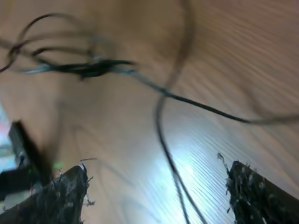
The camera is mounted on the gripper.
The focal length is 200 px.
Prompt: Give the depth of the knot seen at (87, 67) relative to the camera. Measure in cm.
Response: Estimated at 44.8 cm.

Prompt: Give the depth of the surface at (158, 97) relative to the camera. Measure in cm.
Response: Estimated at 33.7 cm.

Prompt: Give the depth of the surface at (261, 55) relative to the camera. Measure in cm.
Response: Estimated at 24.8 cm.

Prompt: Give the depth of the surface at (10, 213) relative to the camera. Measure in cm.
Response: Estimated at 6.2 cm.

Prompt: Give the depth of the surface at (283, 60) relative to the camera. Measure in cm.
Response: Estimated at 23.5 cm.

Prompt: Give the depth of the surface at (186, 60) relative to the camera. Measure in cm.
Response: Estimated at 30.8 cm.

